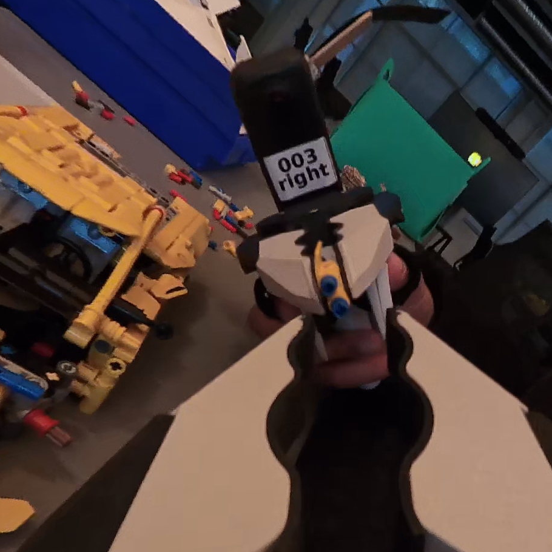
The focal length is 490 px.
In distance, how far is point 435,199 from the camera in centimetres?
143.8

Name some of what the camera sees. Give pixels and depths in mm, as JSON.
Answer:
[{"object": "blue bin", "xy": [103, 33], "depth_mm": 559}]

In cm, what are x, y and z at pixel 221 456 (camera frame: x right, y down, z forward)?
(-0.9, 3.2, 8.3)

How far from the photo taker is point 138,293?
9.23 inches

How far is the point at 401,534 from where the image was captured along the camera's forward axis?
0.229 metres

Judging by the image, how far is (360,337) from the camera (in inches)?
10.86

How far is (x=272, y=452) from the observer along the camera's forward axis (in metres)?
0.083

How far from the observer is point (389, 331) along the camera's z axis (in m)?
0.126

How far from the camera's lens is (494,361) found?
14.88 inches

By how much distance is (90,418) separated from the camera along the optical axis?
0.700 ft
